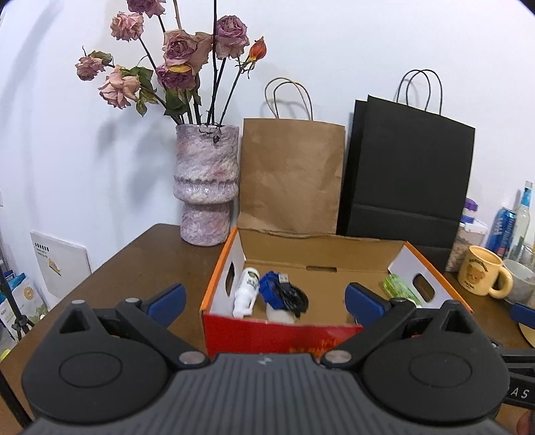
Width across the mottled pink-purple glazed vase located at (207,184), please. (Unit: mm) Looks like 124 millimetres.
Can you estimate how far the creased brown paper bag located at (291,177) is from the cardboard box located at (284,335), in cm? My estimate is 32.1 centimetres.
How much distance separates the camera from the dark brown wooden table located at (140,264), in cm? About 40.4 centimetres from the camera.
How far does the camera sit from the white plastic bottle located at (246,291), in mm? Close to 329 millimetres.
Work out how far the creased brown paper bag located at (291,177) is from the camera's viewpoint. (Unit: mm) About 476 millimetres from the camera.
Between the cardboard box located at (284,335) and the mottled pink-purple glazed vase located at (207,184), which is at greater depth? The mottled pink-purple glazed vase is the more distant one.
